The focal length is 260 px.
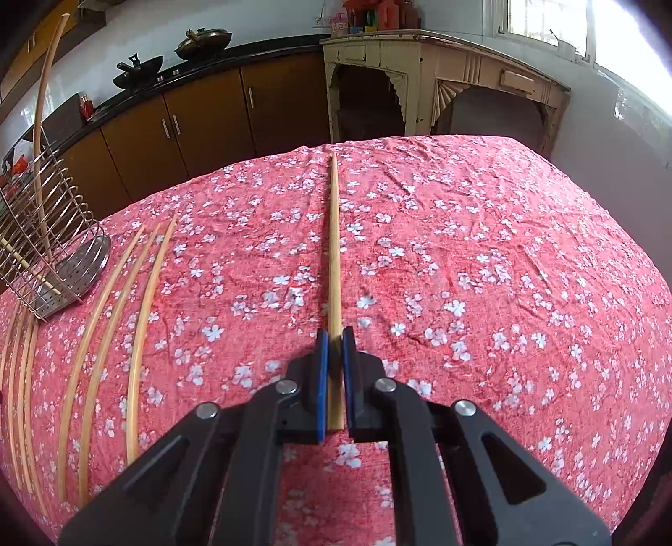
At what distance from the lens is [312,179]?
0.233 m

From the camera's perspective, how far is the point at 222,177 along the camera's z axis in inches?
9.89

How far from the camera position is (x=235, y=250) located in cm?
17.5

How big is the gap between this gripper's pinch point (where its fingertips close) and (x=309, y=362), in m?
0.040

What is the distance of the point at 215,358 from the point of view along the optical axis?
12.3 centimetres

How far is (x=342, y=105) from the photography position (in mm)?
1014

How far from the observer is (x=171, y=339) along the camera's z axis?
130 mm

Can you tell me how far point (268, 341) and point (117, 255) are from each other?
0.615 feet

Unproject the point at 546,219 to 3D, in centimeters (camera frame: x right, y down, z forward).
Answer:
(21.7, -5.7, 19.6)

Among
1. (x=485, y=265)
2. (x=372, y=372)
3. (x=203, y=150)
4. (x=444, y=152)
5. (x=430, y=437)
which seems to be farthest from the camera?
(x=203, y=150)

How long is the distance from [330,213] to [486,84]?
67.5cm

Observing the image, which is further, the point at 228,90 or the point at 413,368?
the point at 228,90

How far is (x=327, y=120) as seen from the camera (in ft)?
3.861

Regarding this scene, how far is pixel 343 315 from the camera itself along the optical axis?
13.9 centimetres

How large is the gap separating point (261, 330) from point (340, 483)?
0.290ft

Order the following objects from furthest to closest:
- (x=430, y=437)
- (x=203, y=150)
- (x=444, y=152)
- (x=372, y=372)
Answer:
(x=203, y=150) → (x=444, y=152) → (x=372, y=372) → (x=430, y=437)

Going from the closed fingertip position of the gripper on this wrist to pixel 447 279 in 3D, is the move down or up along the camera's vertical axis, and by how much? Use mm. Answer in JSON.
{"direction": "up", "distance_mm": 33}

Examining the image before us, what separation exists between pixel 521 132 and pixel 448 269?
1.303 m

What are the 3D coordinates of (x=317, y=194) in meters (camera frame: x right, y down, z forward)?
(-0.015, -0.070, 0.217)

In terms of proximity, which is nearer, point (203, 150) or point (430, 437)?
point (430, 437)

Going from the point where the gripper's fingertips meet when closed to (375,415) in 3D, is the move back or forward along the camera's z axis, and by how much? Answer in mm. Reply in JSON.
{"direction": "back", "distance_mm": 63}

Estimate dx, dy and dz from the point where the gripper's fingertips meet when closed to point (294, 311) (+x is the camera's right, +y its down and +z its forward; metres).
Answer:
(-0.024, -0.016, 0.013)

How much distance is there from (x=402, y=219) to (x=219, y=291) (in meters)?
0.142

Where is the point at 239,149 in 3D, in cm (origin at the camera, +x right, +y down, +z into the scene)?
(-48.0, -62.5, 112.8)

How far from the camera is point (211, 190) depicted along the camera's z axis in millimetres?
235

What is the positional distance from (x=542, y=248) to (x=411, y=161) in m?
0.167
